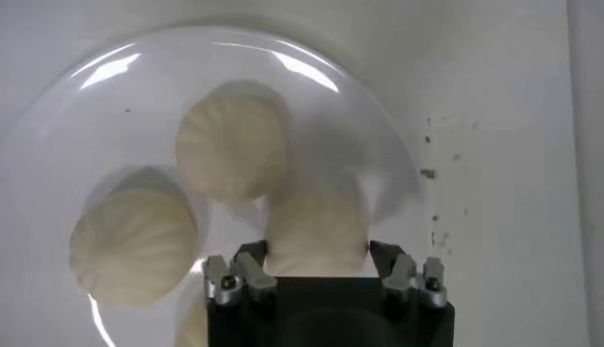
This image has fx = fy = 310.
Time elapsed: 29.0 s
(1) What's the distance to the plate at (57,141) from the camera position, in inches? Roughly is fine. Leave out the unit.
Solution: 9
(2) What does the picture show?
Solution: A black gripper is reaching over a shiny white plate holding several pale, pleated buns that look like steamed buns or dumplings.
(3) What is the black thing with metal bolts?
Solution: A robotic gripper
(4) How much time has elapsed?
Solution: 29.0 seconds have elapsed.
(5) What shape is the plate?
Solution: Round
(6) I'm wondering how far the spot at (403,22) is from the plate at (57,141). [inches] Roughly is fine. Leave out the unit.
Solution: 11
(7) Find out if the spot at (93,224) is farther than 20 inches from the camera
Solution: no
